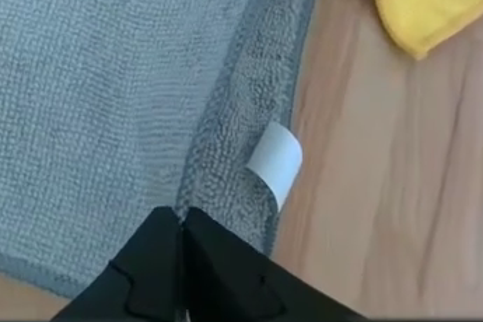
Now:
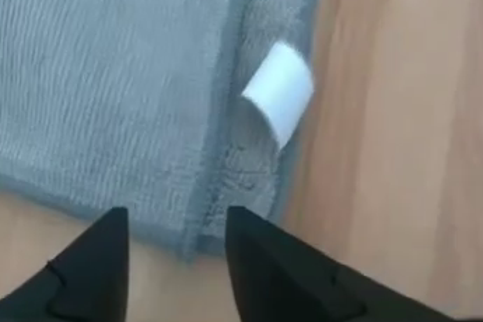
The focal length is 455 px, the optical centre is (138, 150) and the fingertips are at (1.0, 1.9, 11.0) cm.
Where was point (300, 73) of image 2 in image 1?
[293, 145]
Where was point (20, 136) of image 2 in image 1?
[15, 210]
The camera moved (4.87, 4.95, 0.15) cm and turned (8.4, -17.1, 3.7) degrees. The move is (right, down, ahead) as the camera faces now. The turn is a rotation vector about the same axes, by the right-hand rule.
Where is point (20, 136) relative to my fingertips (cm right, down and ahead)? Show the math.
In image 1: (15, 210)
Lens distortion: small
Corrected for the turn = (15, 210) rotated by (-8.4, 17.1, -3.7) degrees = (158, 280)
Shift in y = 280 - 136 = 144 px
Pixels from centre = 280 - 150 = 130 px
Depth = (focal length * move down - pixels from centre * move ahead) / shift = (455 * 4.95 - 130 * 0.15) / 144 = (2252.25 - 19.5) / 144 = 2232.75 / 144 = 15.5 cm
Right of the camera = (x - centre x) * depth / focal length = (20 - 138) * 15.5 / 455 = -4.0 cm
Down from the camera = (y - centre y) * depth / focal length = (136 - 150) * 15.5 / 455 = -0.5 cm
Offset = (right, down, depth) - fingertips = (-4.0, -0.5, 15.5) - (1.0, 1.9, 11.0) = (-5.0, -2.4, 4.5) cm
Between the fingers? no
